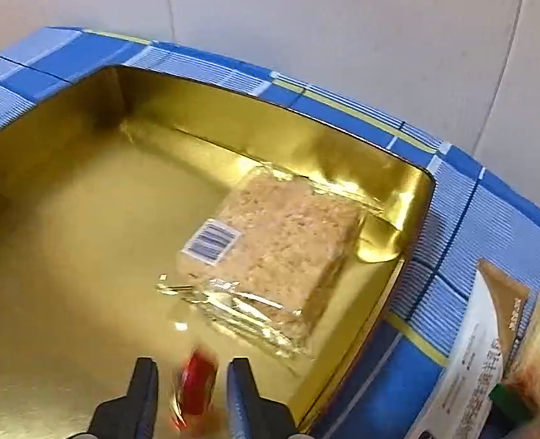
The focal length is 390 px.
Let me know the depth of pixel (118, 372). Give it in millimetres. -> It's roughly 168 millimetres from the lens.
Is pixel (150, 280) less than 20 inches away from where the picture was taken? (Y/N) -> Y
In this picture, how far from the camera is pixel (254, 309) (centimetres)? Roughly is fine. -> Its depth is about 17 centimetres.
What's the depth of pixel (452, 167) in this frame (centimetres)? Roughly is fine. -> That's 28 centimetres.
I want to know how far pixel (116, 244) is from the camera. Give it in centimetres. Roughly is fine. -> 22 centimetres from the camera.
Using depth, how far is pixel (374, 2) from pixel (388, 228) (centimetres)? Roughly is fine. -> I get 21 centimetres.
